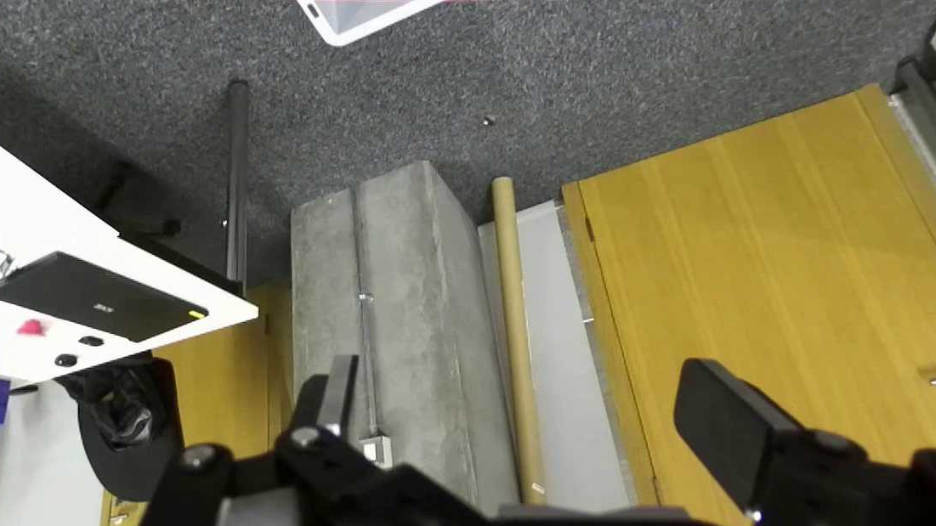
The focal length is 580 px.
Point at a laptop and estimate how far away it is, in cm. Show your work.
Position in the image: (65, 287)
Edges: (12, 272), (187, 323)
Span in pixels = √((187 − 12)² + (323 − 272)²) = 182 px
Real span ≈ 36.6 cm
Distance = focal length × real span / span in pixels = 580 × 36.6 / 182 = 116.6 cm
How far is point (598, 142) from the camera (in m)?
2.087
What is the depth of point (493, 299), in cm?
236.6
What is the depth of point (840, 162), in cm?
192.4
